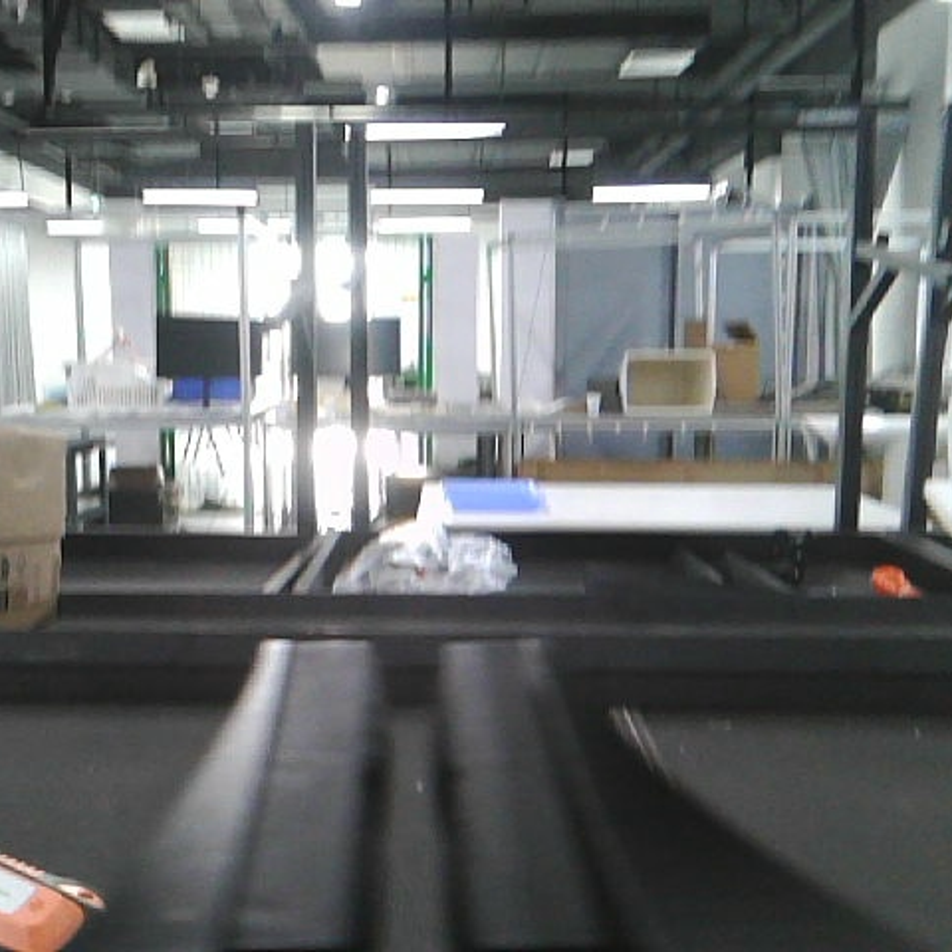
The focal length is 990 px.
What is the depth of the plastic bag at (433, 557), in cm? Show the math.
True size: about 28.3 cm
Opposite edges: (356, 556), (513, 560)
Size in pixels = sqrt((513 - 356)^2 + (560 - 556)^2) = 157 px
Depth = focal length * true size / size in pixels = 990 * 28.3 / 157 = 178.5 cm
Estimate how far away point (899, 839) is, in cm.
72.4
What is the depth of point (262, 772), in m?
0.08
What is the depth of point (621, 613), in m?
1.20
